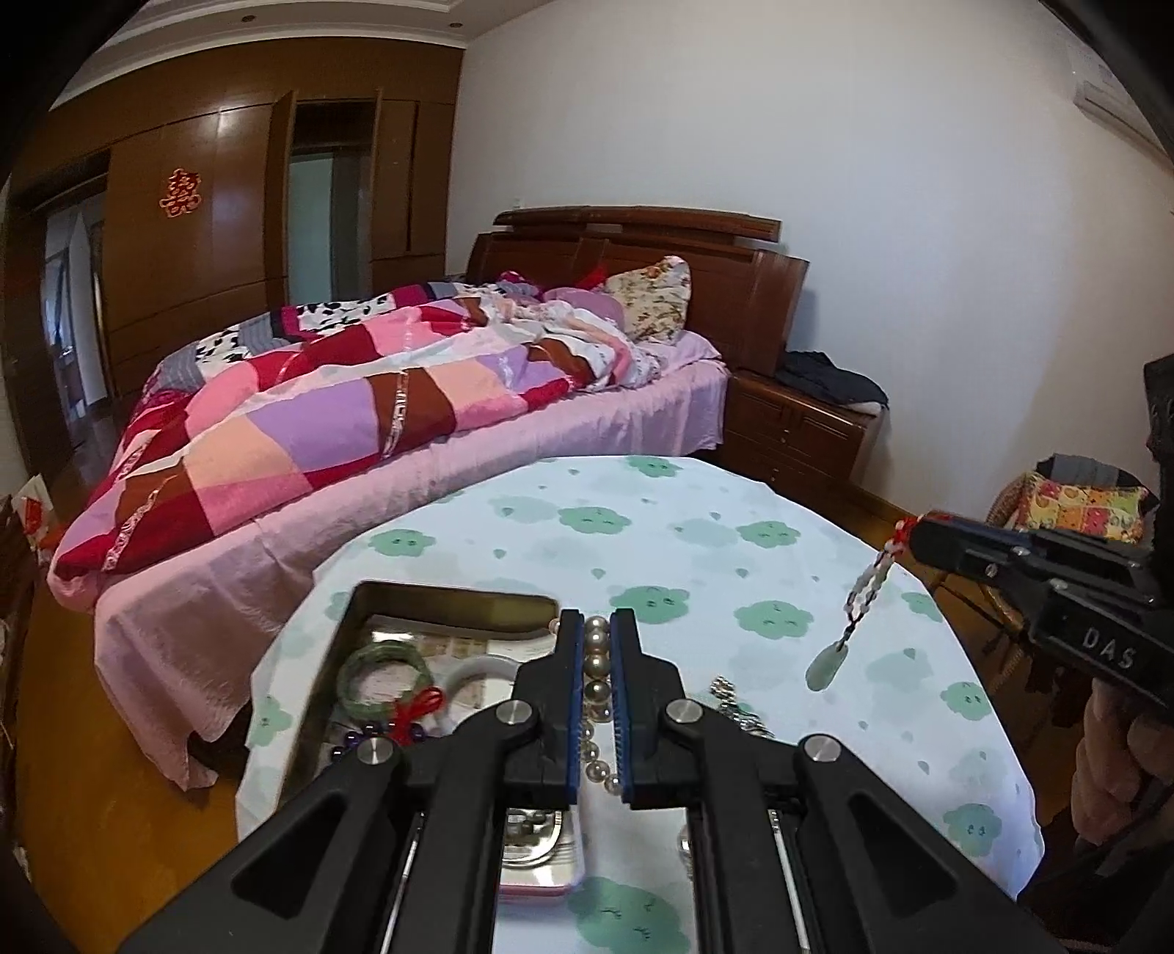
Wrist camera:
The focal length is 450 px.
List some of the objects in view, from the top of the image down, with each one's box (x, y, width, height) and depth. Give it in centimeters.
wooden bed: [466, 206, 343, 171]; 151.6 cm
floral pillow: [601, 256, 90, 87]; 160.2 cm
colorful patchwork quilt: [51, 291, 609, 289]; 66.9 cm
brown wooden nightstand: [715, 371, 168, 141]; 142.1 cm
green jade bangle: [336, 641, 98, 83]; 27.9 cm
white bangle: [434, 655, 86, 80]; 28.6 cm

